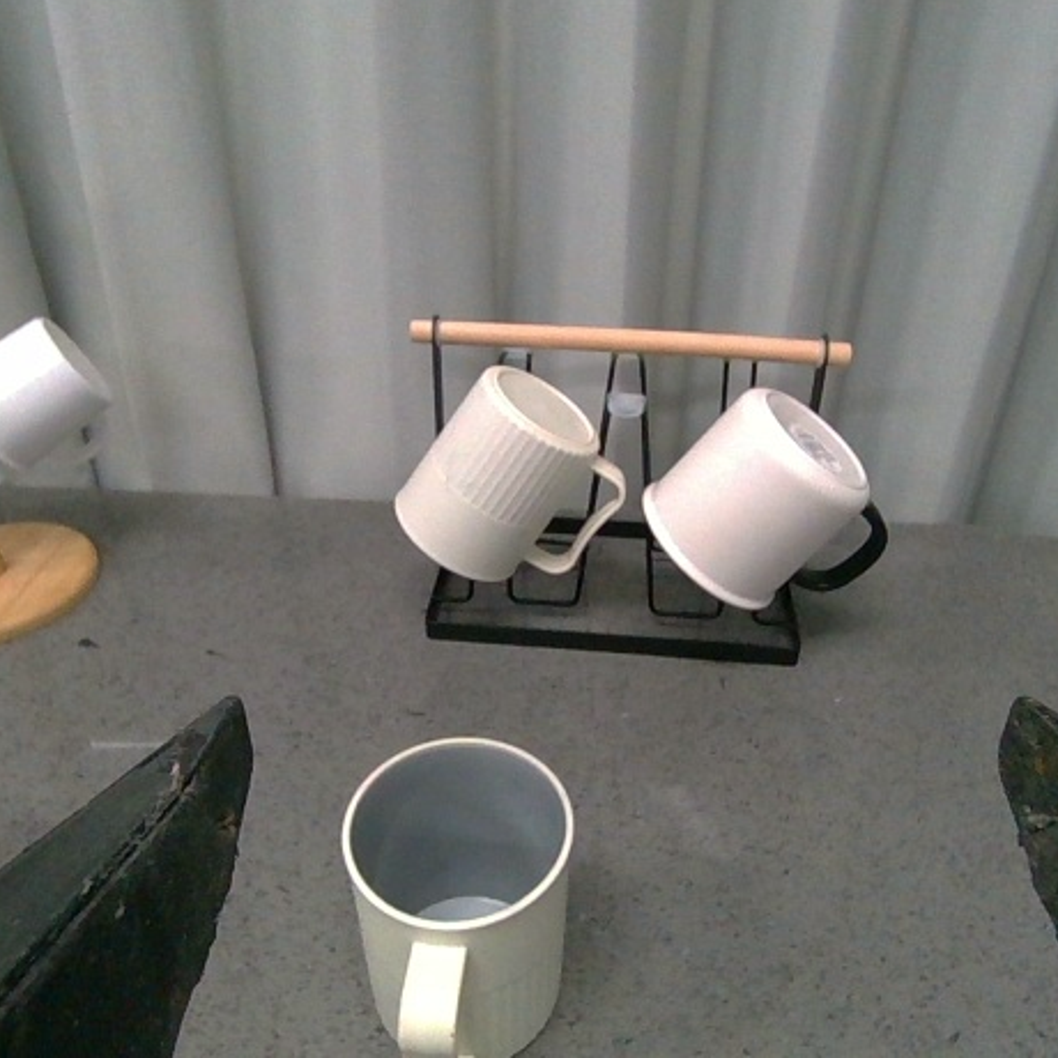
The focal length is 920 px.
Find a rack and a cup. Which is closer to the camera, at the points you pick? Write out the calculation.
Rack: pixel (626, 599), depth ~ 59.4 cm
Cup: pixel (456, 833), depth ~ 38.1 cm
Compare the depths: 38.1 < 59.4
Answer: cup
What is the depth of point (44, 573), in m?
0.593
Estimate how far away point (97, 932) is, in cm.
7.0
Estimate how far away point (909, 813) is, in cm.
44.8
